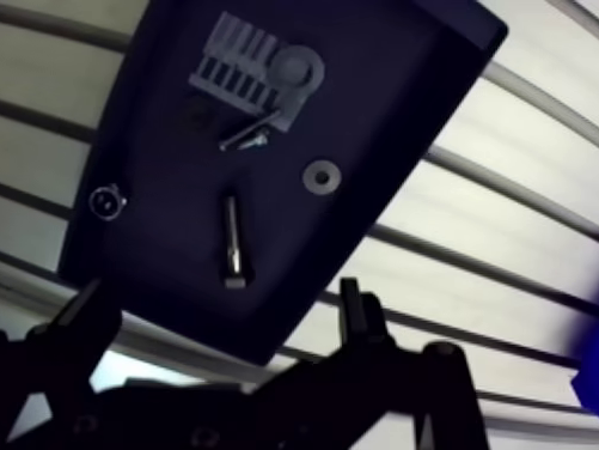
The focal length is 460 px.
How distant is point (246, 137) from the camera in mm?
200

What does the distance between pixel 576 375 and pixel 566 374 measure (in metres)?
0.02

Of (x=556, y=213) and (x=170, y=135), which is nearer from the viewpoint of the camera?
(x=170, y=135)

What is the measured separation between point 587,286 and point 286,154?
0.22 m

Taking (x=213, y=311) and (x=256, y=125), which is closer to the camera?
(x=256, y=125)

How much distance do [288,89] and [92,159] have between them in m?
0.09

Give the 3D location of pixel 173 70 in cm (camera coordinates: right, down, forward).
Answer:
(-5.5, -6.8, 18.9)

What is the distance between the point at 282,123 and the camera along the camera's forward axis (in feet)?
0.66

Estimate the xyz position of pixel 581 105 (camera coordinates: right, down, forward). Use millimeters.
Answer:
(145, -63, 199)

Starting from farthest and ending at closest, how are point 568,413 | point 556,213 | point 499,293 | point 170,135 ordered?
1. point 568,413
2. point 499,293
3. point 556,213
4. point 170,135

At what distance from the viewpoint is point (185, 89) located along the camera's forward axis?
0.19 meters

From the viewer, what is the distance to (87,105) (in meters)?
0.20

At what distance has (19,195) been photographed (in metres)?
0.23

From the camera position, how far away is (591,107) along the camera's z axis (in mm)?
199

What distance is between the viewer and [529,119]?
205 mm

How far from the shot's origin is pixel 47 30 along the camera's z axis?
186mm

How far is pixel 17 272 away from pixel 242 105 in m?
0.18

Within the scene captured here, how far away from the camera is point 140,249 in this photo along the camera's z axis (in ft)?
0.77

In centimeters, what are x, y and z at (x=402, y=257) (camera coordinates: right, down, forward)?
(5.6, 1.8, 24.7)

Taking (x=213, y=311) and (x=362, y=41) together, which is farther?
(x=213, y=311)

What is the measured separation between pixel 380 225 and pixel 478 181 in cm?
5.8

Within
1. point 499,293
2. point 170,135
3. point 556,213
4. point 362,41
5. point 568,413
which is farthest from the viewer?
point 568,413

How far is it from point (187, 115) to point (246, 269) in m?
0.08
